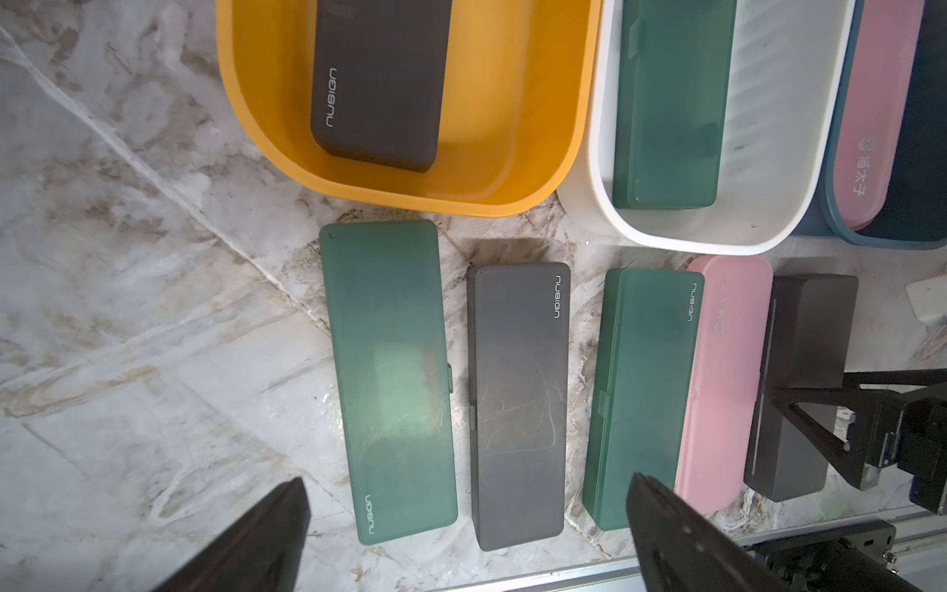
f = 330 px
1. Compared with the pink case @ (x=738, y=278), is the yellow bin @ (x=521, y=48) on the right or the left in the picture?
left
2. In camera terms, the target is the pink case @ (x=738, y=278): what left/right, up/down and forward/back move should the green pencil case @ (x=380, y=257) make to get there? No need to be exact.
right 27 centimetres, then down 1 centimetre, then forward 7 centimetres
3. Considering only the image's vertical axis, to reach the yellow bin @ (x=521, y=48), which way does the green pencil case @ (x=380, y=257) need to move?
up
